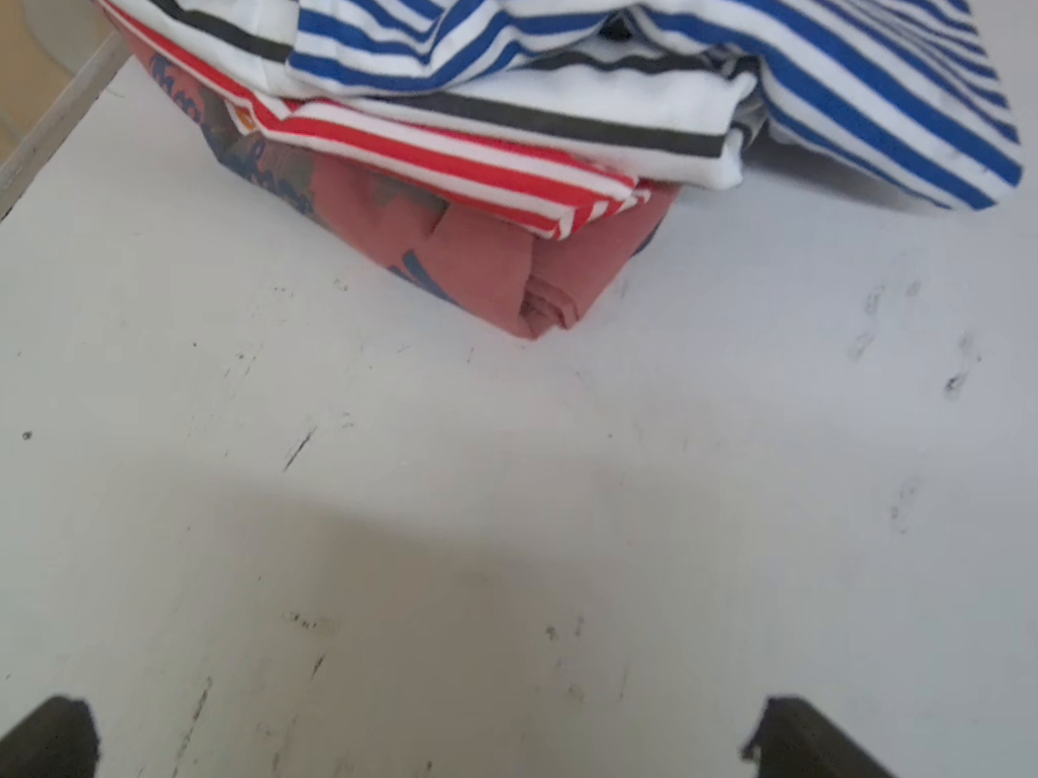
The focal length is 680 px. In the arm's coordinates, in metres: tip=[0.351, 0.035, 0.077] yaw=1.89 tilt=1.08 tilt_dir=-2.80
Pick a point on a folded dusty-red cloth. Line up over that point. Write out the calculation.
Folded dusty-red cloth: pixel (466, 252)
Where the gripper would land: (443, 777)
Error right in the picture ≈ 0.010 m
Error up in the picture ≈ 0.117 m
Picture right, in the arm's axes = (cos(yaw), sin(yaw)) = (cos(1.89), sin(1.89)) = (-0.314, 0.949)
Picture up, in the arm's axes = (-sin(yaw), cos(yaw)) = (-0.949, -0.314)
Move = error right × picture right + error up × picture up = 0.010 × (-0.314, 0.949) + 0.117 × (-0.949, -0.314) = (-0.114, -0.027) m
New position = tip + move = (0.351, 0.035) + (-0.114, -0.027) = (0.237, 0.008) m
Distance to move = √((-0.114)² + (-0.027)²) = 0.117 m
Lined up already (within 0.02 m)? 0.117 ≥ 0.02, so no
